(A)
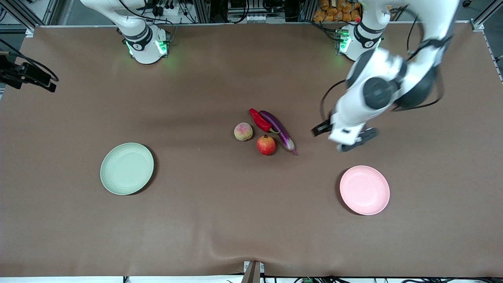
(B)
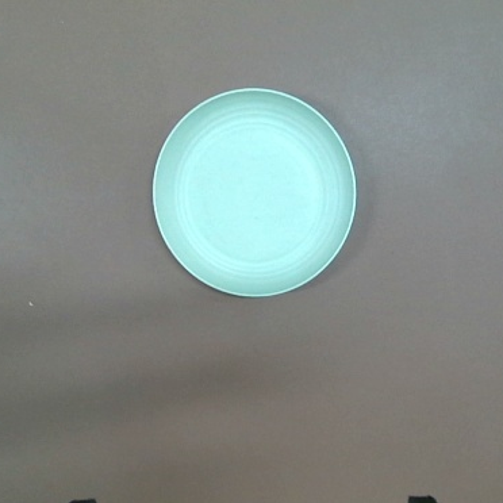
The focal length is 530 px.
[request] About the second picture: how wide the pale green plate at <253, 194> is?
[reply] about 22.9cm
